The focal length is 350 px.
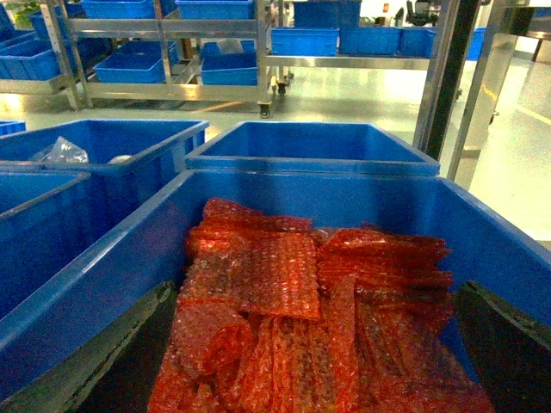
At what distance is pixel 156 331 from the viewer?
0.086 metres

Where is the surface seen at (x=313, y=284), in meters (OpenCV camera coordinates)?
(0.033, 0.069, 0.337)

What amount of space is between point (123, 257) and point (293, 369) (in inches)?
6.21

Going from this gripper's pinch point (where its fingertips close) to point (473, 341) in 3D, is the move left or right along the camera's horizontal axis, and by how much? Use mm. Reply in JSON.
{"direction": "right", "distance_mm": 42}

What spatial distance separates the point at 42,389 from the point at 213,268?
311 mm

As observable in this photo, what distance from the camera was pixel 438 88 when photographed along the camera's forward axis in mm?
672

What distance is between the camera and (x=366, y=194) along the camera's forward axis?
473 mm

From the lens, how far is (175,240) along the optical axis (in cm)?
38.2

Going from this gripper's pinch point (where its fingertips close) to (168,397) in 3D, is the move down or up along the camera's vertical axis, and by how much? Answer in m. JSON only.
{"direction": "down", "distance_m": 0.093}

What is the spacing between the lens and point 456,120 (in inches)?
28.00

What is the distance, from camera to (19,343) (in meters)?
0.175

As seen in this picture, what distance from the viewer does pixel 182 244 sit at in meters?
0.403

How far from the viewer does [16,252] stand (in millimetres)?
344

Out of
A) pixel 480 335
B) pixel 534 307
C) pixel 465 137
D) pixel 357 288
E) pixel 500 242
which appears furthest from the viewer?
pixel 465 137

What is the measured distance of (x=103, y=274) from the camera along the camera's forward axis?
24.7cm

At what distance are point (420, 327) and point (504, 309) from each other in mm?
281

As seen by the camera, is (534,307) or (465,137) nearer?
(534,307)

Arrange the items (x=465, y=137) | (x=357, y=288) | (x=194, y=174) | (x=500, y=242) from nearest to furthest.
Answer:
(x=500, y=242) < (x=357, y=288) < (x=194, y=174) < (x=465, y=137)

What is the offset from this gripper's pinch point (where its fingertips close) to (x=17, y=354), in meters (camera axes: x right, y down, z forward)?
(-0.141, 0.048, 0.073)

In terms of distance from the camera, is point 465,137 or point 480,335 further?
point 465,137

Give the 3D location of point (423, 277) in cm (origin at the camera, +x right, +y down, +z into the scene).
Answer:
(15.5, 6.9, 37.5)

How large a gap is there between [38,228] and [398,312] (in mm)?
392

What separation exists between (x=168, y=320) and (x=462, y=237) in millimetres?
359

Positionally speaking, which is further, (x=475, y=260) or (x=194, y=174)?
(x=194, y=174)

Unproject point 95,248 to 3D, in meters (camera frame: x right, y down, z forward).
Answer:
(-0.136, 0.025, 0.255)

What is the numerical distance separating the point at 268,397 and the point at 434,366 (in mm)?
146

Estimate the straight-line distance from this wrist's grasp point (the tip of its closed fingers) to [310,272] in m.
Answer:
0.256
